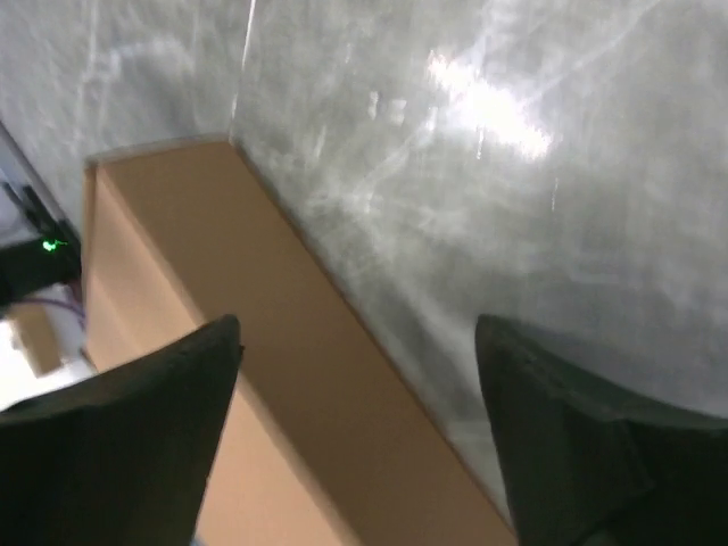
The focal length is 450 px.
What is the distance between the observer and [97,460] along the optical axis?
0.074 metres

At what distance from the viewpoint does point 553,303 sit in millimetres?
133

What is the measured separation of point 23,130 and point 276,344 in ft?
1.664

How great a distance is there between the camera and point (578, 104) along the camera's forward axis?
0.353ft

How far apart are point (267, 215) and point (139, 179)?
52 millimetres

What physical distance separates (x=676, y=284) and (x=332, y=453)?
118 millimetres

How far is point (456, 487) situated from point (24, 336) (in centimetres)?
77.2

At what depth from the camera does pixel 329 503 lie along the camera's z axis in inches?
5.87

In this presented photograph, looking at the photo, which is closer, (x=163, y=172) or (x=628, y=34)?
(x=628, y=34)

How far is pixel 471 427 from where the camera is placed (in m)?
0.177

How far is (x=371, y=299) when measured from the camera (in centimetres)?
18.9

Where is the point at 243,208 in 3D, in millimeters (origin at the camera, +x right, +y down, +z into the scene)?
(-55, -27, 192)

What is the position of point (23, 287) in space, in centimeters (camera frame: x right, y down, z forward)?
(-38.6, 1.8, 48.9)

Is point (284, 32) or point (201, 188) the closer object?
point (284, 32)

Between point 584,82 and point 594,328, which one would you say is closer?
point 584,82

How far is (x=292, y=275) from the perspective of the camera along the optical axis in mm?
188

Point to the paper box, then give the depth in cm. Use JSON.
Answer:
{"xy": [298, 375], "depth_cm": 16.7}

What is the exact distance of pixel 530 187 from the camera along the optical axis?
0.124 metres
